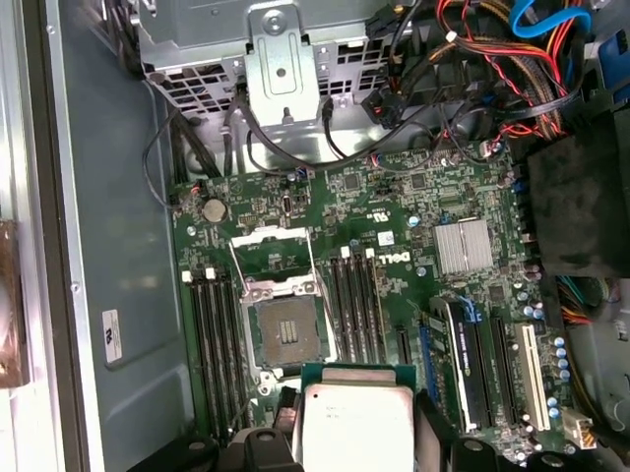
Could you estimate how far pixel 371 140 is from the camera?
0.358 m

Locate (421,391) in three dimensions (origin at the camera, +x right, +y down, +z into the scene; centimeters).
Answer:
(4.2, 5.7, 14.9)

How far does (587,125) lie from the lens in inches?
9.95

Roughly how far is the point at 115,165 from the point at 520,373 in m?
0.358

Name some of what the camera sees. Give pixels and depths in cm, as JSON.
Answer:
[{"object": "cpu cover", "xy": [271, 251], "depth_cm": 34.3}]

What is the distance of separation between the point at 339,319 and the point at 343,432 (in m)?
0.193

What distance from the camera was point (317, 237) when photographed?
0.342 meters

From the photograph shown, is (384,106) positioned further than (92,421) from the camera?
Yes

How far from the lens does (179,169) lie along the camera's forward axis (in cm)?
36.2

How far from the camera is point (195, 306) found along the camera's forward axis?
33.8 centimetres

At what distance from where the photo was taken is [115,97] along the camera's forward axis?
10.62 inches

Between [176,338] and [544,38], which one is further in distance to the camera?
[176,338]

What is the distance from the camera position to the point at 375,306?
33.4 centimetres

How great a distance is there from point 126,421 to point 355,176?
0.250 meters

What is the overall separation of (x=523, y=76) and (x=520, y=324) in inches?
7.83

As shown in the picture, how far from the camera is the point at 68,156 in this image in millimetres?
199

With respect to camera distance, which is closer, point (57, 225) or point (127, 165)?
point (57, 225)

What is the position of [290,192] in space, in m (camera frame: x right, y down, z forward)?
(-0.020, -0.045, 0.344)
